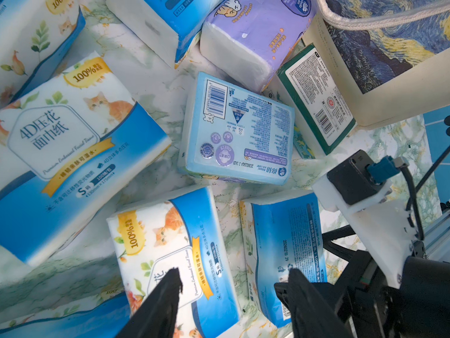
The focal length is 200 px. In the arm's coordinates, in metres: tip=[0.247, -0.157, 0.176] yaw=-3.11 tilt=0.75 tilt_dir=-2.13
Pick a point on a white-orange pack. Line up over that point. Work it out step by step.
White-orange pack: at (170, 246)
Where the gripper would land: (181, 240)
Offset right in the picture ≈ -0.010 m
Offset up in the picture ≈ -0.005 m
Picture right, in the arm's axes = (cos(yaw), sin(yaw)) = (cos(-3.11), sin(-3.11)) = (-1.000, -0.032)
Picture up, in the arm's axes = (-sin(yaw), cos(yaw)) = (0.032, -1.000)
Move = offset right × picture right + offset up × picture up = -0.010 × (-1.000, -0.032) + (-0.005) × (0.032, -1.000) = (0.010, 0.005) m
Target = tip + move = (0.247, -0.157) + (0.010, 0.005) = (0.257, -0.152) m
Length of the move = √(0.010² + 0.005²) = 0.011 m
Lined up to begin with (within 0.02 m)? 0.011 < 0.02, so yes
